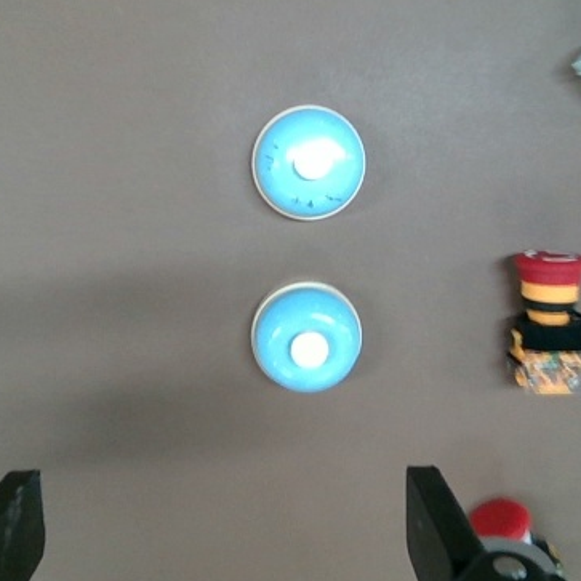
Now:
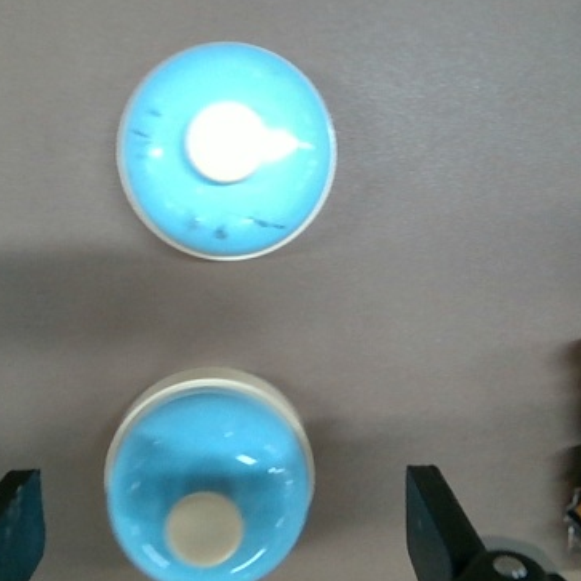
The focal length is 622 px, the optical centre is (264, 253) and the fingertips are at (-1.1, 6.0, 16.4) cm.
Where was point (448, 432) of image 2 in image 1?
[437, 312]
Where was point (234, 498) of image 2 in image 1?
[323, 336]
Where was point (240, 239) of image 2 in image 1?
[320, 207]
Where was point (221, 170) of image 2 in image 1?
[311, 173]
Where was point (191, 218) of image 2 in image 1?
[295, 198]
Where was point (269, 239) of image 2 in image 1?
[334, 206]
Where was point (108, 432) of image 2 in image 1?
[251, 314]
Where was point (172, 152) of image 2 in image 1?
[285, 165]
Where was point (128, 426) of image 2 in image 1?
[264, 308]
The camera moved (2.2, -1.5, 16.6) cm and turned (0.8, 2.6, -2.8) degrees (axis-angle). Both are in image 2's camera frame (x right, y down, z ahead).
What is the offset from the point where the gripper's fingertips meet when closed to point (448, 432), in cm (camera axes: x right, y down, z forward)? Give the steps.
Same point in image 1: (437, 312)
Lens distortion: small
With the camera's turn undone = (437, 312) rotated by (-0.8, -2.6, 2.8) degrees = (404, 328)
Parallax in y = 328 − 432 = -104 px
Pixels from centre = 328 − 253 = 75 px
Depth = (focal length × move down − pixels from centre × move ahead) ÷ parallax = (622 × (-1.5) − 75 × 16.6) ÷ (-104) = (-933 − 1245) ÷ (-104) = -2178 ÷ (-104) = 20.9 cm
Right of the camera = (x − centre x) × depth ÷ focal length = (448 − 264) × 20.9 ÷ 622 = 6.2 cm
Down from the camera = (y − centre y) × depth ÷ focal length = (432 − 253) × 20.9 ÷ 622 = 6.0 cm
Offset = (right, down, depth) − fingertips = (6.2, 6.0, 20.9) − (-1.1, 6.0, 16.4) = (7.3, 0.0, 4.5) cm
Between the fingers? no
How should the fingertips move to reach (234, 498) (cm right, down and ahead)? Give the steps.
Same point in image 1: (323, 336)
Lens distortion: small
With the camera's turn undone = (323, 336) rotated by (-0.8, -2.6, 2.8) degrees = (290, 347)
Parallax in y = 347 − 498 = -151 px
Pixels from centre = 347 − 253 = 94 px
Depth = (focal length × move down − pixels from centre × move ahead) ÷ parallax = (622 × (-1.5) − 94 × 16.6) ÷ (-151) = (-933 − 1560.4) ÷ (-151) = -2493.4 ÷ (-151) = 16.5 cm
Right of the camera = (x − centre x) × depth ÷ focal length = (234 − 264) × 16.5 ÷ 622 = -0.8 cm
Down from the camera = (y − centre y) × depth ÷ focal length = (498 − 253) × 16.5 ÷ 622 = 6.5 cm
Offset = (right, down, depth) − fingertips = (-0.8, 6.5, 16.5) − (-1.1, 6.0, 16.4) = (0.3, 0.5, 0.1) cm
Between the fingers? yes
